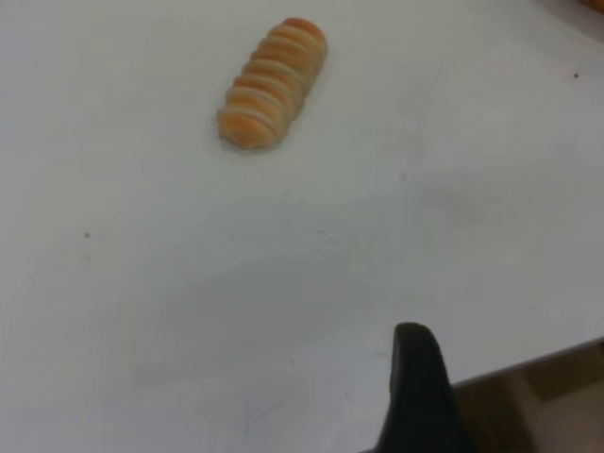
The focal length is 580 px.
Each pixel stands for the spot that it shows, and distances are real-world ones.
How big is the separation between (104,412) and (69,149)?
0.792ft

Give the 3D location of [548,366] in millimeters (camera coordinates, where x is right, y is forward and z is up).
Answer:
(178, 432, -99)

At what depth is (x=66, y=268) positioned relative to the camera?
468 millimetres

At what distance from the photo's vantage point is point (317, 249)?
474 millimetres

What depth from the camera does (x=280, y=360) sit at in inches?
16.92

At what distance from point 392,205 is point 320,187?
6.4 cm

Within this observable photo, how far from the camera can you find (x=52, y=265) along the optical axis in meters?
0.469

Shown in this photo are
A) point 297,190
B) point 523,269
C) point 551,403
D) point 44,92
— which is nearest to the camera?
point 551,403

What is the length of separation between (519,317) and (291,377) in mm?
180

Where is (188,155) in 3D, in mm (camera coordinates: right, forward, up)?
(-108, 520, 71)

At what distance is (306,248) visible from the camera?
1.556ft

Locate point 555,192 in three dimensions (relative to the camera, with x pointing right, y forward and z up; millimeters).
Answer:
(211, 498, 36)

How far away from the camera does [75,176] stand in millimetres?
510

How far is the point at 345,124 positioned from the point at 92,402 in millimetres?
315

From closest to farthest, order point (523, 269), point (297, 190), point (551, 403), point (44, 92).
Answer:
1. point (551, 403)
2. point (523, 269)
3. point (297, 190)
4. point (44, 92)

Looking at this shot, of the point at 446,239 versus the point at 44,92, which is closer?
the point at 446,239

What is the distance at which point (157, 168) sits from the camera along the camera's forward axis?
1.684 feet

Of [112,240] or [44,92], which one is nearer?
[112,240]

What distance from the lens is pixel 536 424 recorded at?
42.7 cm

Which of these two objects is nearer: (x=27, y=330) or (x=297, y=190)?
(x=27, y=330)

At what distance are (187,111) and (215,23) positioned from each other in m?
0.117

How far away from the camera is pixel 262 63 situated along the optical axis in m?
0.522

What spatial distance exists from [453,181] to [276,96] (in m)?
0.171
